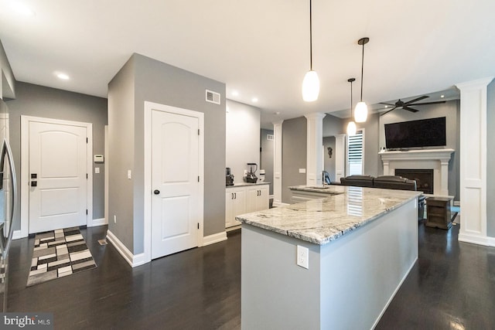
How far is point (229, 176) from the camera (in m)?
4.430
